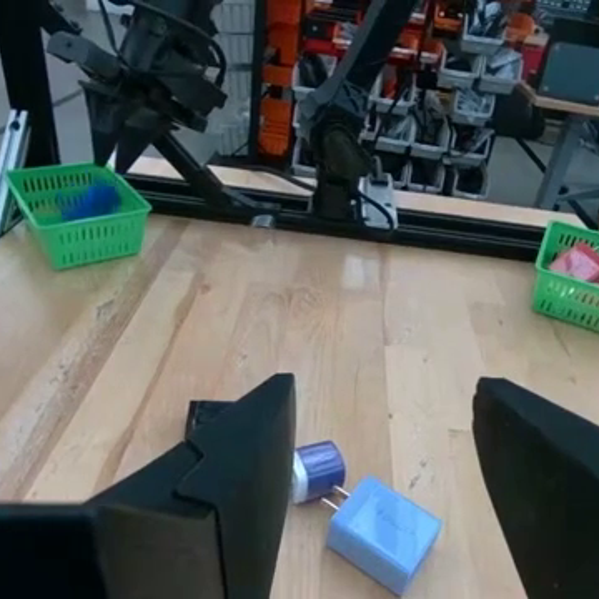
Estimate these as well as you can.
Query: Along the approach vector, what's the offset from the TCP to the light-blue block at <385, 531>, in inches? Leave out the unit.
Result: 6
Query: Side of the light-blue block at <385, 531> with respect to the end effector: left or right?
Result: right
